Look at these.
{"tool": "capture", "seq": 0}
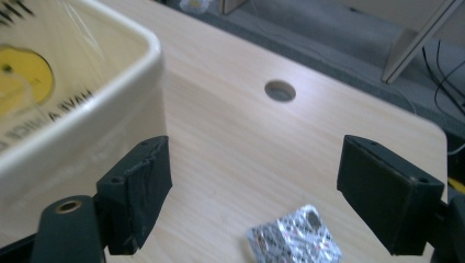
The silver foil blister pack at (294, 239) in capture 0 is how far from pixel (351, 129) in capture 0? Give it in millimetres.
189 millimetres
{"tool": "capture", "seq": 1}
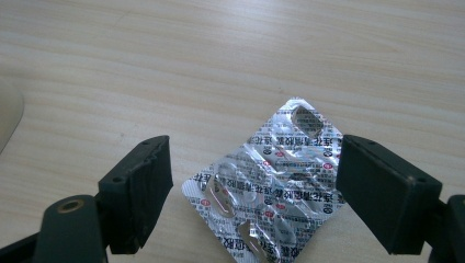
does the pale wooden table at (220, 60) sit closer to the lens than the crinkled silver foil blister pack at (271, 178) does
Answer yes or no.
No
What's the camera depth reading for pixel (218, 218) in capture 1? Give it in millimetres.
106 millimetres
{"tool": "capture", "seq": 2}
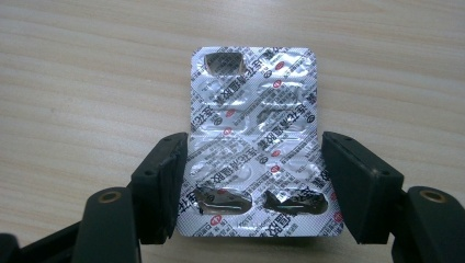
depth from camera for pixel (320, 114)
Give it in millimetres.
120 millimetres
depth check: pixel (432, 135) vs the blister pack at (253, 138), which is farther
Pixel (432, 135)
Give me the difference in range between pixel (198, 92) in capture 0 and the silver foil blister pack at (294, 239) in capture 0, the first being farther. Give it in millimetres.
117 millimetres
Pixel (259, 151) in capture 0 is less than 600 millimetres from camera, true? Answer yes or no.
Yes
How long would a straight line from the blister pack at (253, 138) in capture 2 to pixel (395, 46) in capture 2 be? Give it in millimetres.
111 millimetres
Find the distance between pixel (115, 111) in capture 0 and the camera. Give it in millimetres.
148 millimetres
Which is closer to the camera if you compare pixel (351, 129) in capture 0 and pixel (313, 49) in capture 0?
Pixel (351, 129) in capture 0
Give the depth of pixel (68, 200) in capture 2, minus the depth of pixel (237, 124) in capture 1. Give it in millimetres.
-40 millimetres
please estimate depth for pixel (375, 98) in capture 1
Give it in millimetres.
153 millimetres
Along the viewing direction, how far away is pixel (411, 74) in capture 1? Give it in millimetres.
161 millimetres
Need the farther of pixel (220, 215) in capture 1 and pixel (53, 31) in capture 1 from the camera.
Pixel (53, 31) in capture 1
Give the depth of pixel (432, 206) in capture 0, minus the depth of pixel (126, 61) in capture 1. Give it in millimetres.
-100 millimetres
